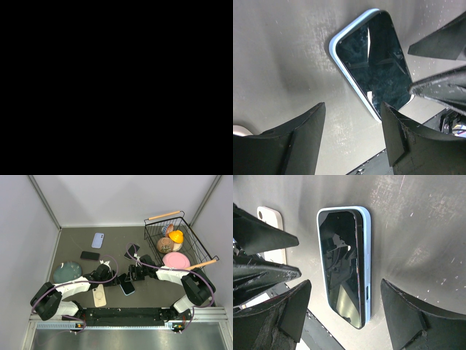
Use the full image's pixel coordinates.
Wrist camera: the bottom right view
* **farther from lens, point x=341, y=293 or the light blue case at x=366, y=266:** Point x=341, y=293
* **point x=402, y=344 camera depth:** 9 cm
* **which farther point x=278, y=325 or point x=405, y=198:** Point x=405, y=198
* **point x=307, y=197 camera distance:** 20 cm
